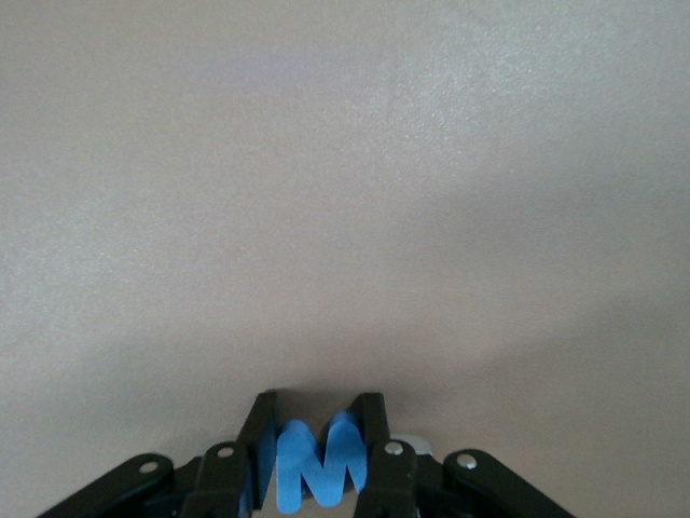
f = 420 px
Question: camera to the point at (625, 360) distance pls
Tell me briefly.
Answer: Close to 6.1 in.

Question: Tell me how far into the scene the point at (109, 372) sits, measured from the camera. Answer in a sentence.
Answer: It's 6.3 in away.

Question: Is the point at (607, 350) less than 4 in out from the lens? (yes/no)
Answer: No.

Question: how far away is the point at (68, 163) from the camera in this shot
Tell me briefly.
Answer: Roughly 6.1 in.

